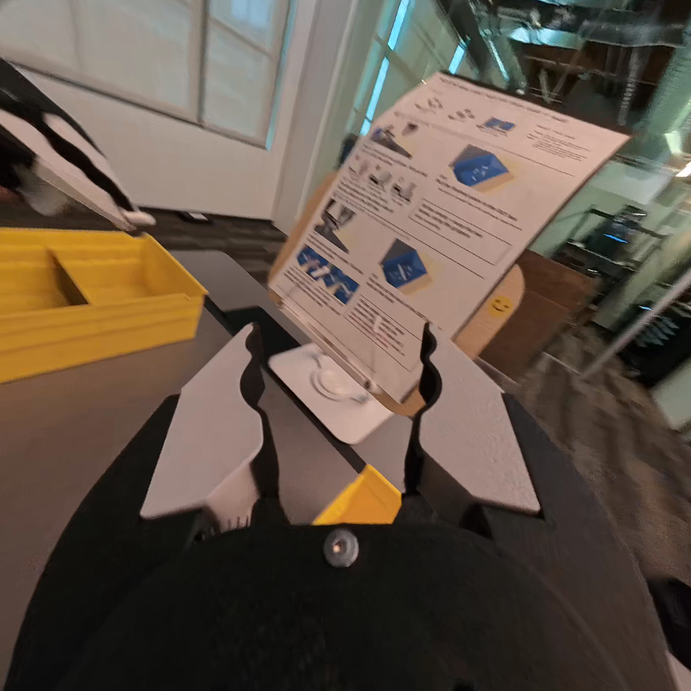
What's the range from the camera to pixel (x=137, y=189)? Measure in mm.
2440 mm, roughly.
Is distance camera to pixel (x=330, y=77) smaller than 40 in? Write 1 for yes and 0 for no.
0
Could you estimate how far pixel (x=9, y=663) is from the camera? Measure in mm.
The depth is 210 mm.
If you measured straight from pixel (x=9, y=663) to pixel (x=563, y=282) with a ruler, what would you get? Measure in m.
Roughly 2.765 m.
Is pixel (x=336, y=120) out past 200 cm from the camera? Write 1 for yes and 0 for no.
1
